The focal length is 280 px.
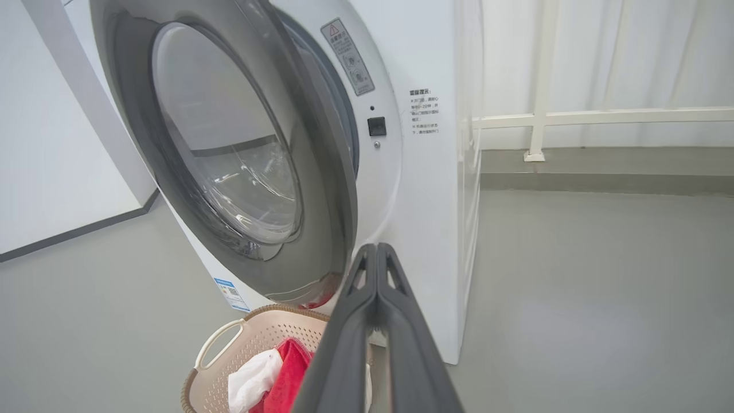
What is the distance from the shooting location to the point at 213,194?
0.527 metres

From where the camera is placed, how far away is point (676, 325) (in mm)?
534

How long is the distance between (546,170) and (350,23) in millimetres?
1014

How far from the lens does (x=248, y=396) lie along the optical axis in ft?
1.460

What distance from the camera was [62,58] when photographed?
1.317 meters

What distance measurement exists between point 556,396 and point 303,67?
62.2cm

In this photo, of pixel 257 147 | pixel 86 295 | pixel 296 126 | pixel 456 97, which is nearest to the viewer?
pixel 296 126

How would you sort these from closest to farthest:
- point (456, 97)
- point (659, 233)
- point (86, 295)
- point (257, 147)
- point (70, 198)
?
point (456, 97)
point (257, 147)
point (659, 233)
point (86, 295)
point (70, 198)

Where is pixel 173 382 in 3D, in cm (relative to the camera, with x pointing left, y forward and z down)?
(44.6, 63.9, 35.5)

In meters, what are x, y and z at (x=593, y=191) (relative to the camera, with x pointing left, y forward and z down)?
(-0.815, 0.983, -0.135)

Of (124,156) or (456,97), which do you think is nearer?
(456,97)

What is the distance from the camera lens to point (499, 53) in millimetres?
1035

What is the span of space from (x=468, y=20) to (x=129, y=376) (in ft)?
3.209

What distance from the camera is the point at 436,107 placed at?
294mm

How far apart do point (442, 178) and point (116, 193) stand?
6.694ft

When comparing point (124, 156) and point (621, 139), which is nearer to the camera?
point (621, 139)

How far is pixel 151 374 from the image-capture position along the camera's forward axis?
66.6 centimetres

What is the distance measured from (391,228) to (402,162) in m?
0.100

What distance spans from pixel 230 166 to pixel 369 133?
29.5cm

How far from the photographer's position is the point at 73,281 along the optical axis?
1.141 m

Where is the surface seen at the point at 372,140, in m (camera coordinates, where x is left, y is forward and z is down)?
(-0.008, 0.361, -0.114)

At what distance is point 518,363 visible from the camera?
541mm

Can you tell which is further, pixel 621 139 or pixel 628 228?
pixel 621 139
